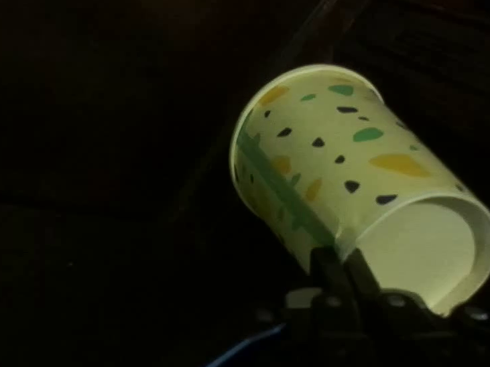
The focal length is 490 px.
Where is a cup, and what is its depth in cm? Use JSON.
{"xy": [345, 184], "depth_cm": 17.1}
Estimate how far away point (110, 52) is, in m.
0.27
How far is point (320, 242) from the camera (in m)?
0.17
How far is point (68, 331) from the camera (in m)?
0.21
